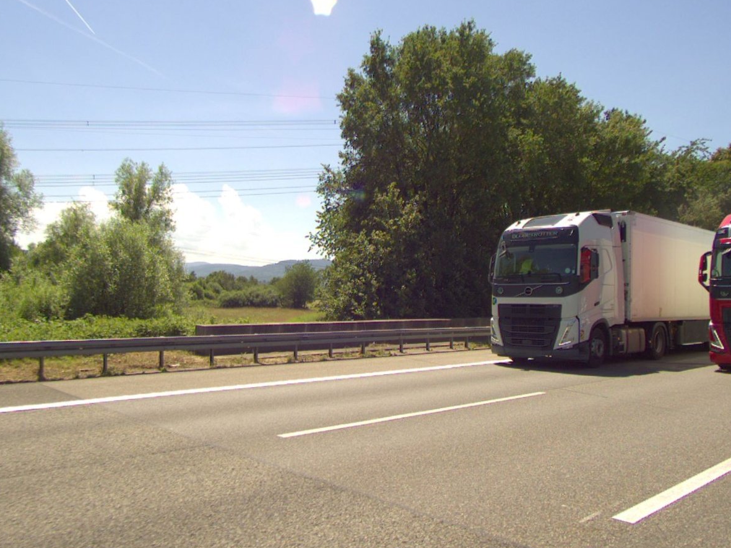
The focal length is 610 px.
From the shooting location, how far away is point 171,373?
1236 cm

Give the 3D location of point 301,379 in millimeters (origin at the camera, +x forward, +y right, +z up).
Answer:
(12345, -1310, -2066)

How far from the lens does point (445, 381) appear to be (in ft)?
39.5

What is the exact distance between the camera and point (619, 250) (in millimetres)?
16734

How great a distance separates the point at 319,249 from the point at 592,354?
93.8 feet

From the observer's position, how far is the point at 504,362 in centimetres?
1612

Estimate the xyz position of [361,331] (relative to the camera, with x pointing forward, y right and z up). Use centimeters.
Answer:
(1790, -13, -162)

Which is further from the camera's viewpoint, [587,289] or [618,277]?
[618,277]

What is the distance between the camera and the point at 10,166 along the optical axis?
40.3 m

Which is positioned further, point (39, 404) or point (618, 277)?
point (618, 277)

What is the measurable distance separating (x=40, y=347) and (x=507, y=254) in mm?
11784

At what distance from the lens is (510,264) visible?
59.0ft

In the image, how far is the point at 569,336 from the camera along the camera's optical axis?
50.6 feet

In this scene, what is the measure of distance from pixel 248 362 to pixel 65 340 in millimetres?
4493

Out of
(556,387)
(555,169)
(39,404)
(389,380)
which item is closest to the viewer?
(39,404)

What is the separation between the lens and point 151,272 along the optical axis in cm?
3176

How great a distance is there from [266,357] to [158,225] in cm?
2777

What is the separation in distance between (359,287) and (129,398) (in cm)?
1870

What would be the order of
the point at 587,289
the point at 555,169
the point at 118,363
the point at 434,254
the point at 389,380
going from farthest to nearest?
1. the point at 555,169
2. the point at 434,254
3. the point at 587,289
4. the point at 118,363
5. the point at 389,380

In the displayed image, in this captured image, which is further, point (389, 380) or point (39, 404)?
point (389, 380)

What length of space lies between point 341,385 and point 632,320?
1136cm

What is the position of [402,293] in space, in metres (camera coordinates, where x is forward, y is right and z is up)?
(25.34, 1.47, -0.79)

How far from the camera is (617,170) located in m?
38.1
